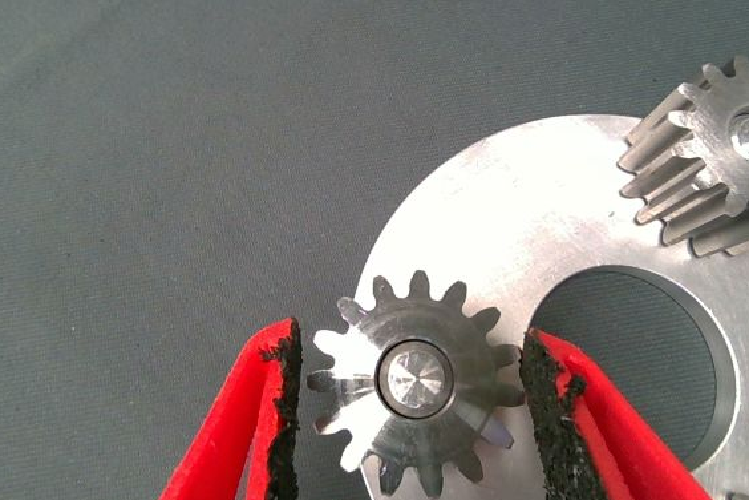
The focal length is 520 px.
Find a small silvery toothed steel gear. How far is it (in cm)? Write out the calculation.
Location: (416, 387)
Endpoints: (407, 298), (425, 492)
Span in pixels = sqrt((425 - 407)^2 + (492 - 298)^2) = 195 px
True span ≈ 3.4 cm
Depth = focal length * true span / span in pixels = 520 * 3.4 / 195 = 9.1 cm
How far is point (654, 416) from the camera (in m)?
0.12
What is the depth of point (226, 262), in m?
0.14
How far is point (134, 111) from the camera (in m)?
0.15
